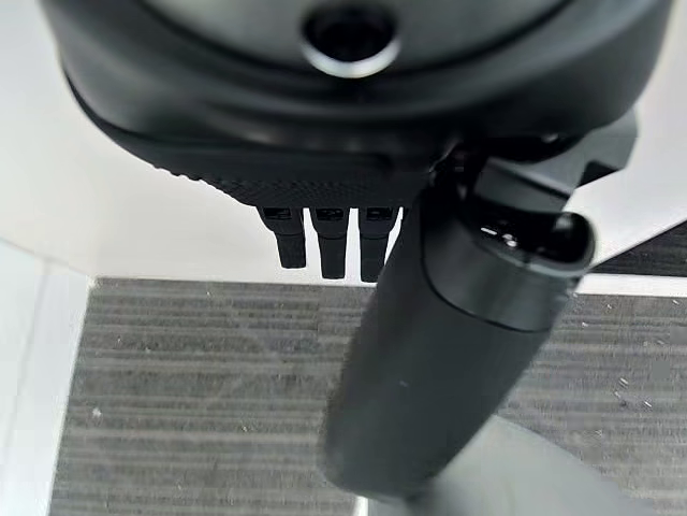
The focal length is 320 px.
Camera-to-spot at pixel column 14, row 183 range (inches)? A rough figure will do.

12 inches

How far does the spot at pixel column 436, row 473 lie from the point of view of this shot (inches)? A rough figure will do.

3 inches

From the spot at pixel column 634, row 26, how far is the spot at pixel column 14, row 183 (inches)? A rough figure will do.

18 inches

Can you tell if the spot at pixel column 402, row 61 is more than 0.8 inches away from the camera? Reply YES or NO.

YES

